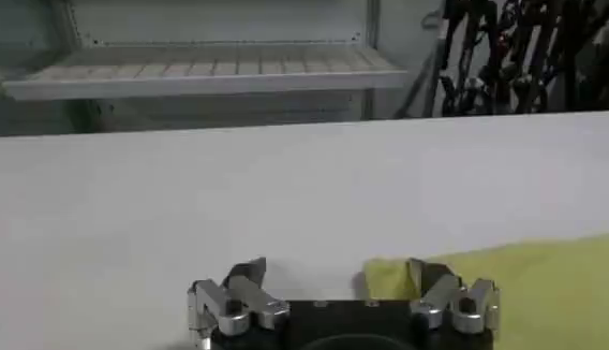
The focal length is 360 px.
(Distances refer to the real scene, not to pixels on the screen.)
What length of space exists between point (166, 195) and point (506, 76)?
1.08 metres

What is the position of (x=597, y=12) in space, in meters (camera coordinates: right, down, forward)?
(0.975, -0.540, 1.140)

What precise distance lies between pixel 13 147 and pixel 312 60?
2.344 ft

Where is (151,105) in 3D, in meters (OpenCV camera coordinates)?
(-0.488, -0.221, 1.154)

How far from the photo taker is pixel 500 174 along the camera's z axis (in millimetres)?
332

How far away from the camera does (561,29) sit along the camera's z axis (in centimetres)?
110.7

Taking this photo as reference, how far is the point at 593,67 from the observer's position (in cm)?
116.7

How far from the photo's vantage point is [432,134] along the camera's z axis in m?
0.41

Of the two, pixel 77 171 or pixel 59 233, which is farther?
pixel 77 171

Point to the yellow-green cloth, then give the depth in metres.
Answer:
[552, 301], 0.202 metres

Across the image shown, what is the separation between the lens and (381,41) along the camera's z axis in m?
1.14

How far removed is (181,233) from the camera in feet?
0.85

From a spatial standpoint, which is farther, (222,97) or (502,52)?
(222,97)

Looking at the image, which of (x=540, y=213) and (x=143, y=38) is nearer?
(x=540, y=213)

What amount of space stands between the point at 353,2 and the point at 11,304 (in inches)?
44.99

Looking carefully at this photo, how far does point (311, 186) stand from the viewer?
12.44 inches

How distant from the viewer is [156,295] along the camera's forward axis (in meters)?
0.21

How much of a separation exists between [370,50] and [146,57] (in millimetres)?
632
